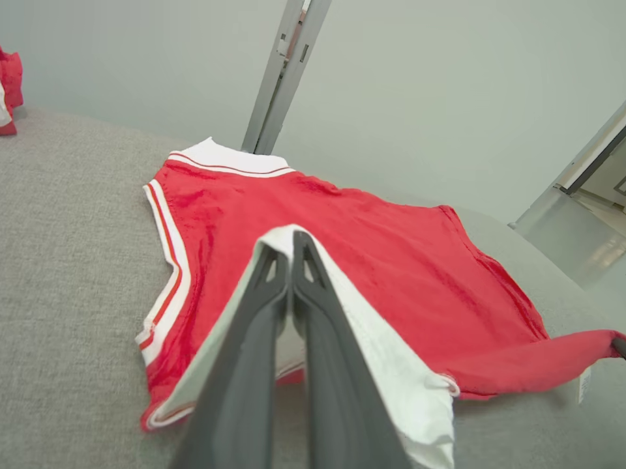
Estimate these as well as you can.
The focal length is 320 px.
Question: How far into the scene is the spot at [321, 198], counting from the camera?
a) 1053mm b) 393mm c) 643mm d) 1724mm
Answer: b)

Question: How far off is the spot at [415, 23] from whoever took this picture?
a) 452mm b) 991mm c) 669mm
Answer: c)

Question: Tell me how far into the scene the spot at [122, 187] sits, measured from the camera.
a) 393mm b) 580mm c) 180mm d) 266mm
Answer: d)

